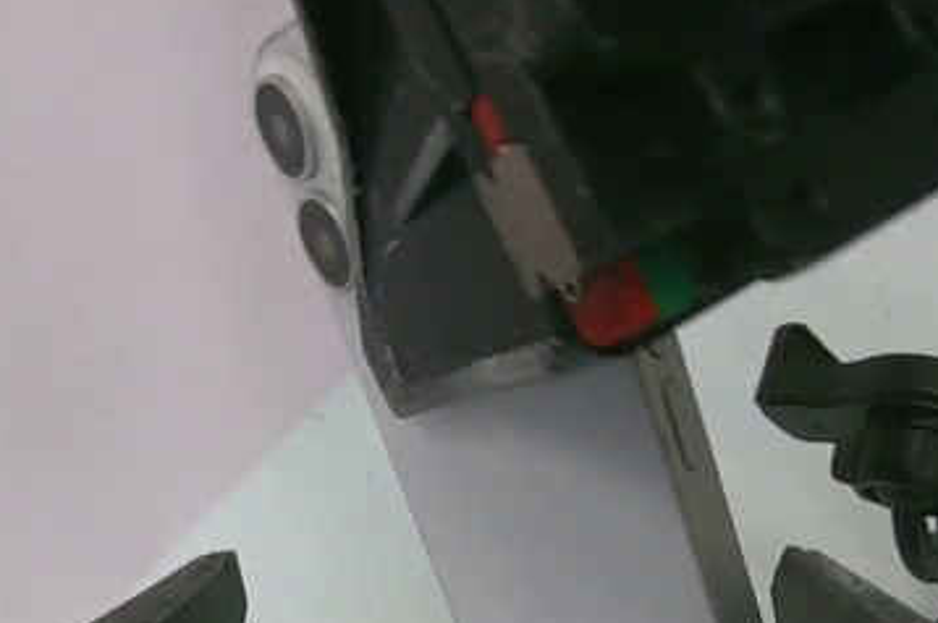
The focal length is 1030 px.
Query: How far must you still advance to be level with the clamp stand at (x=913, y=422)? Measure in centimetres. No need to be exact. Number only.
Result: 6
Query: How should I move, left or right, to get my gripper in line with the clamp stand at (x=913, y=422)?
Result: right
